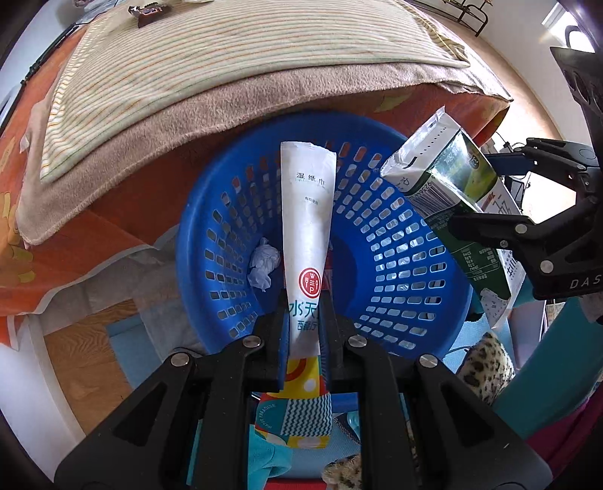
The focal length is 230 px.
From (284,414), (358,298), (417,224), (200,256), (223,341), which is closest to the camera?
(284,414)

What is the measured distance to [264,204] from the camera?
0.956ft

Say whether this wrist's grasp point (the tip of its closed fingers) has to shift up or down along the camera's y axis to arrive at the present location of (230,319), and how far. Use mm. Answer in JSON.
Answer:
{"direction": "down", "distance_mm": 38}

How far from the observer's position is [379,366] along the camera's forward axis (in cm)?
6.3

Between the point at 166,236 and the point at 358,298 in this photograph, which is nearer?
the point at 166,236

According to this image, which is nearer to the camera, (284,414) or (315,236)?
(284,414)

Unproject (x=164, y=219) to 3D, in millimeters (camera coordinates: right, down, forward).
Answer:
(-149, -20, 218)

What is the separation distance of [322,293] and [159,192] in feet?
0.531

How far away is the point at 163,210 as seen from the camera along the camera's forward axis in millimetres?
203

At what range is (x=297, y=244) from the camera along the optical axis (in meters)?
0.115

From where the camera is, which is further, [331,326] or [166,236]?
[166,236]

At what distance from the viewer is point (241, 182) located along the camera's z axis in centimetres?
20.9

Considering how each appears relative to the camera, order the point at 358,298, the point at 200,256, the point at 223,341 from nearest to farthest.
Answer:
the point at 223,341, the point at 200,256, the point at 358,298

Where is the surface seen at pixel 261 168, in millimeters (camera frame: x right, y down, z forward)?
(-41, -69, 221)

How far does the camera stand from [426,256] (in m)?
0.233

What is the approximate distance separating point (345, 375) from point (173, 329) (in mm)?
394

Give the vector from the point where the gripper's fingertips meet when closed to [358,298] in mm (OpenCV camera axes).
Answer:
(91, 64, 233)

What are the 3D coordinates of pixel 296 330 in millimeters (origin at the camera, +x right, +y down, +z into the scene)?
(-3, 42, 100)

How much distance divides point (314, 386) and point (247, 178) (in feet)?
0.608

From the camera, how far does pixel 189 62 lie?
0.117 metres

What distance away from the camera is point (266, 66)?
118 millimetres

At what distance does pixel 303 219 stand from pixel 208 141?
99mm

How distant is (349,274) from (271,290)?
13.5cm

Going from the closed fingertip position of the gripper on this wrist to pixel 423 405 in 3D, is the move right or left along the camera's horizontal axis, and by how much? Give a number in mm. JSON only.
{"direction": "right", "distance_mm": 36}

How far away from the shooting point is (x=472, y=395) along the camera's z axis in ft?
0.143

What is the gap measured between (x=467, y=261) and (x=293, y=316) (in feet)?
0.384

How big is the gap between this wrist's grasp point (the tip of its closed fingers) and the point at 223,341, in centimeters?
6.9
